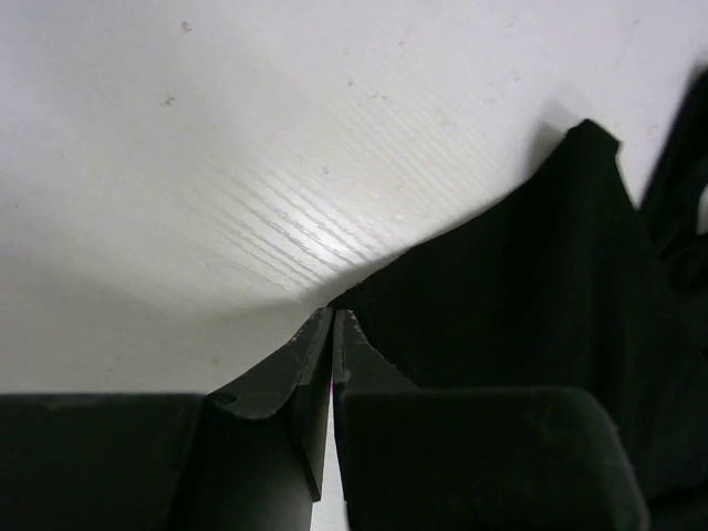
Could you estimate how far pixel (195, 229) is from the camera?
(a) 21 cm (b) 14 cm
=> (b) 14 cm
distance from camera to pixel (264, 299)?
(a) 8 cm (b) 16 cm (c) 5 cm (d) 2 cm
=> (b) 16 cm
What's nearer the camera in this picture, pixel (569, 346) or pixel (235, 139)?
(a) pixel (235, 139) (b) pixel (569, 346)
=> (a) pixel (235, 139)
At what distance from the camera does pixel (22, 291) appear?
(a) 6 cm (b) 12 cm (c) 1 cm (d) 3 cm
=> (b) 12 cm
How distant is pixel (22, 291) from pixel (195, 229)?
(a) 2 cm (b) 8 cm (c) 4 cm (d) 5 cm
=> (d) 5 cm
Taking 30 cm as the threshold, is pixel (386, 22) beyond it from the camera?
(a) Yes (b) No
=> (b) No
